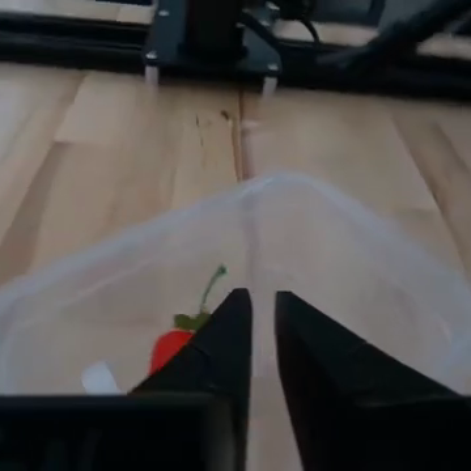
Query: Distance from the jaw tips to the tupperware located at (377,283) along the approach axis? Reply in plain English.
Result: Along the gripper's pointing direction, the tupperware located at (377,283) lies ahead of the fingertips by 12.4 cm.
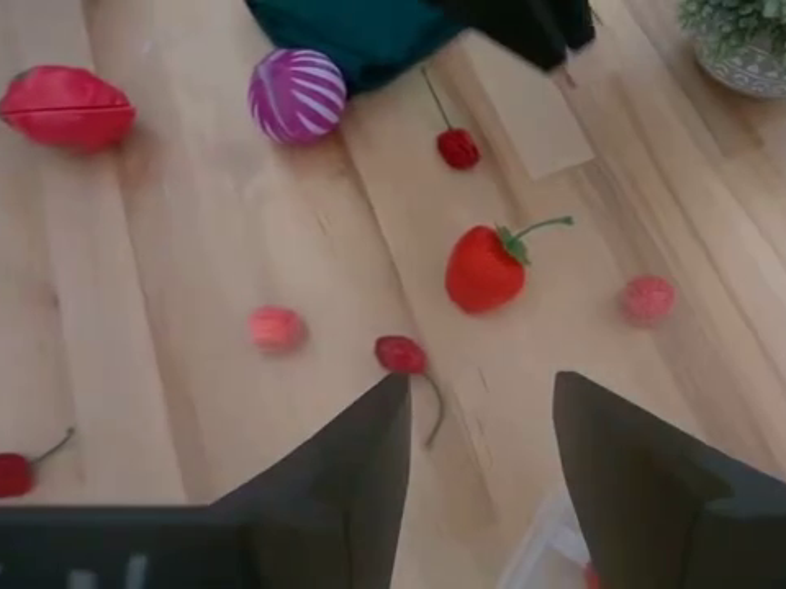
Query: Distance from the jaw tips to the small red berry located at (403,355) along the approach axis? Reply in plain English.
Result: Along the gripper's pointing direction, the small red berry located at (403,355) lies ahead of the fingertips by 14.0 cm.
